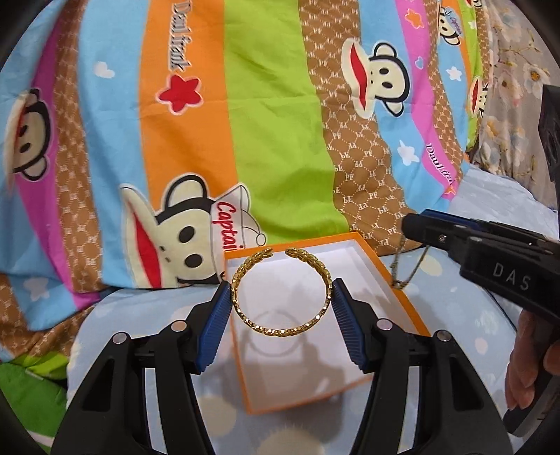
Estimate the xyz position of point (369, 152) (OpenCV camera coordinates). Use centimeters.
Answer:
(16.0, -13.4, 34.4)

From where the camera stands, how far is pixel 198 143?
0.875 feet

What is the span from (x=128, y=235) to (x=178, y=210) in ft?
0.298

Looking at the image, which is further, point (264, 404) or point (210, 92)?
point (210, 92)

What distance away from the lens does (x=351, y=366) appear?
0.186 meters

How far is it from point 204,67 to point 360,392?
0.467 metres

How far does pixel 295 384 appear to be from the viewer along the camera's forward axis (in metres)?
0.173

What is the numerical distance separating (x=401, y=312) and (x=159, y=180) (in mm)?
358

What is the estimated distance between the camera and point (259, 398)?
16.0cm

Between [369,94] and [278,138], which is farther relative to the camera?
[369,94]

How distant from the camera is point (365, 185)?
1.141 feet

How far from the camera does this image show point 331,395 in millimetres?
162

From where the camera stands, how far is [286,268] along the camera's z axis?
300 millimetres

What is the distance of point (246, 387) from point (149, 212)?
0.234 m

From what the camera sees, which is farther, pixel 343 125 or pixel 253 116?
pixel 343 125

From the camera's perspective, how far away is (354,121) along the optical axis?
1.147 feet

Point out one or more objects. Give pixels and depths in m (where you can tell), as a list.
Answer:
- gold bangle [280, 290]
- orange box [411, 310]: 0.213 m

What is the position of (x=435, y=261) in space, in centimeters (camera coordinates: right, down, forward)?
(27.7, 6.0, 30.5)
